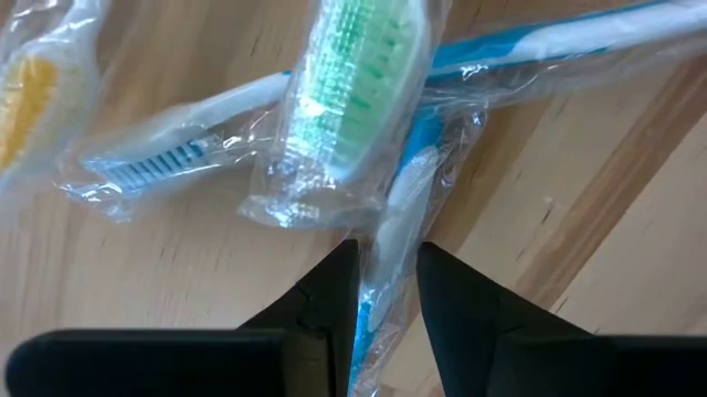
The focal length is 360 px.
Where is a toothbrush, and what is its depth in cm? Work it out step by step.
Pixel: (170, 147)
Edges: (180, 107), (202, 169)
Apparent span = sqrt((202 - 180)**2 + (169 - 107)**2) = 66 px
Real span ~ 1.6 cm
Depth = focal length * real span / apparent span = 360 * 1.6 / 66 = 8.7 cm
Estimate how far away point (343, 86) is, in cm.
6.5
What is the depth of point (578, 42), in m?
0.074
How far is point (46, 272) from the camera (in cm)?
10.6
